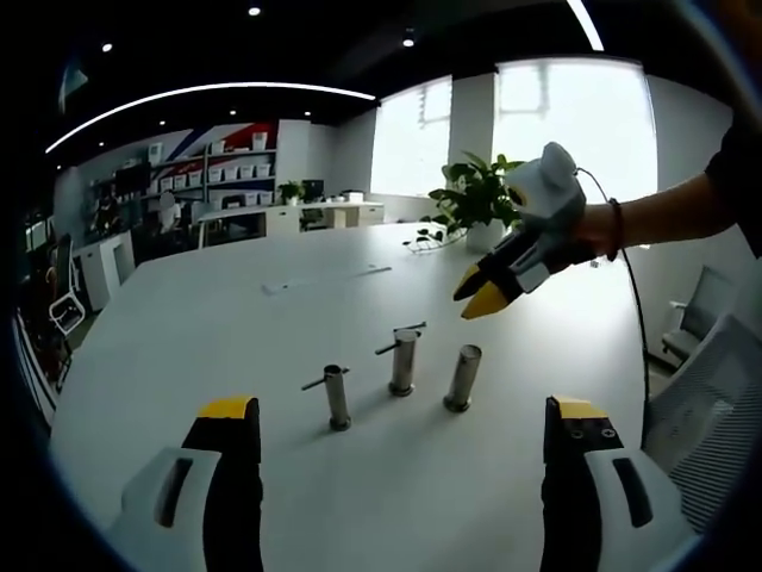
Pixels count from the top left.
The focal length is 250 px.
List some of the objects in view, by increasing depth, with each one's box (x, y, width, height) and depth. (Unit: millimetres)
- metal cylinder: [324, 365, 27, 66]; 186 mm
- metal cylinder: [443, 344, 39, 68]; 213 mm
- metal cylinder: [388, 329, 31, 68]; 232 mm
- green potted plant: [417, 151, 107, 102]; 765 mm
- white desk: [199, 201, 184, 48]; 2650 mm
- green potted plant: [279, 181, 26, 25]; 3039 mm
- white storage bin: [252, 132, 16, 19]; 3955 mm

